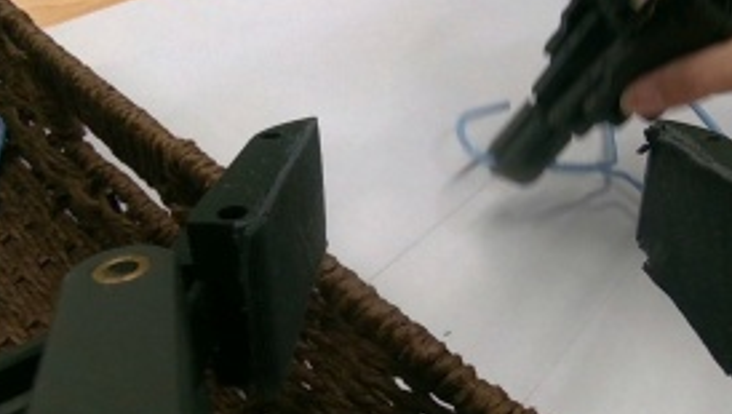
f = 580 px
Between the surface at [295, 319] and the surface at [353, 145], the one lying at greater depth is the surface at [353, 145].
In this image, the depth of the surface at [565, 52] is roughly 27 cm.
The distance from the camera to the surface at [605, 281] is 28 cm.
From the surface at [605, 281] to the surface at [295, 319] it is 23 cm.
